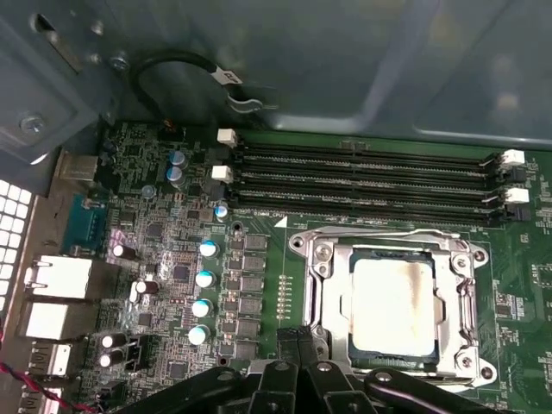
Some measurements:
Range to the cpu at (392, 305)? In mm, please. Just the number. 162
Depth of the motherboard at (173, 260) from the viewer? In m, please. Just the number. 0.175
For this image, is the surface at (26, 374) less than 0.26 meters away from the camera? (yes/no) Yes
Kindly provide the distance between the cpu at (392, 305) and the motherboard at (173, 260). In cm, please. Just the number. 11.0
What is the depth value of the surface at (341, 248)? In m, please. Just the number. 0.170
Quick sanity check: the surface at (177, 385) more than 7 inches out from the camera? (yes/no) No
